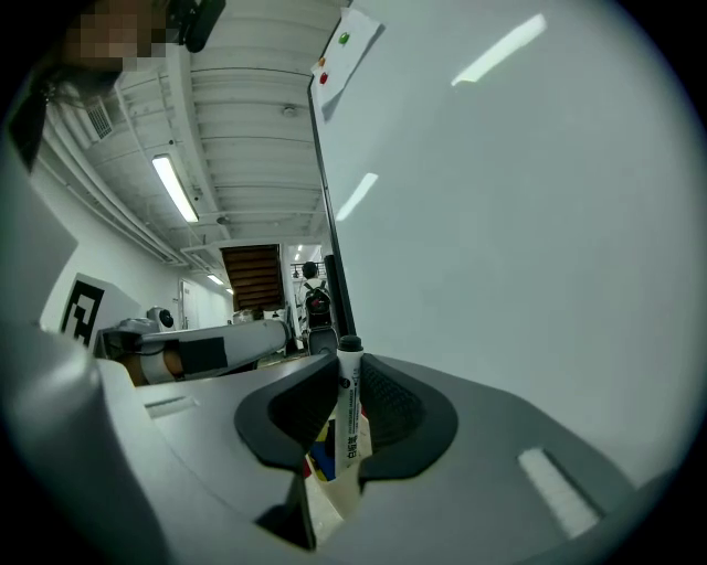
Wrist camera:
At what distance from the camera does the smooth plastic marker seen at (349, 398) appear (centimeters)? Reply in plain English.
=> That's 9.6 centimetres.
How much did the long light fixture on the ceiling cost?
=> Can't tell from the photo.
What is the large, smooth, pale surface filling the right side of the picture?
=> It looks like a whiteboard.
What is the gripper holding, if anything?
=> It is holding a white marker with a dark cap between its black fingers.
